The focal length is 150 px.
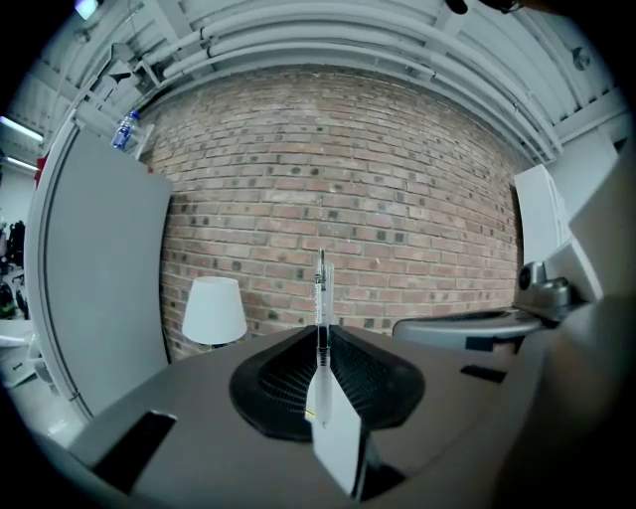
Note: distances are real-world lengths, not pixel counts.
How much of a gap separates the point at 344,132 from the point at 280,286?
72.9 cm

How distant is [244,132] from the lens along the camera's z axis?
1.893ft

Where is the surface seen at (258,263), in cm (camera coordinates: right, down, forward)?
(-23.7, 4.5, 55.3)

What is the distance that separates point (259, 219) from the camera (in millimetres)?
561

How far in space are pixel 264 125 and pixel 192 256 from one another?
0.705 m

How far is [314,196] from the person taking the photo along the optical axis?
566 millimetres

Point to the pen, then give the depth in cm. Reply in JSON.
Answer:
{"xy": [321, 294], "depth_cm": 11.5}

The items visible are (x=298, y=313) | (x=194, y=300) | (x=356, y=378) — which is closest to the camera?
(x=356, y=378)

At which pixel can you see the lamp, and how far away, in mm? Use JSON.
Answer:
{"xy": [213, 310], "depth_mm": 366}

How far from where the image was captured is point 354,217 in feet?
1.851

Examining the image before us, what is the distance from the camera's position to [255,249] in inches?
21.88

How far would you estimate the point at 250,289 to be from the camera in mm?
549

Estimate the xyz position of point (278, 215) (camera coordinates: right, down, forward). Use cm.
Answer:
(-16.1, -14.4, 56.2)

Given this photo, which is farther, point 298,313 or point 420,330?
point 298,313

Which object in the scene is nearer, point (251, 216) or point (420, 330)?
point (420, 330)

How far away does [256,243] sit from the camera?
557 millimetres

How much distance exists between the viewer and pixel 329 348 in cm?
10.4

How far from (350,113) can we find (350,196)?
0.472 meters

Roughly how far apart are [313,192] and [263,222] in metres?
0.227
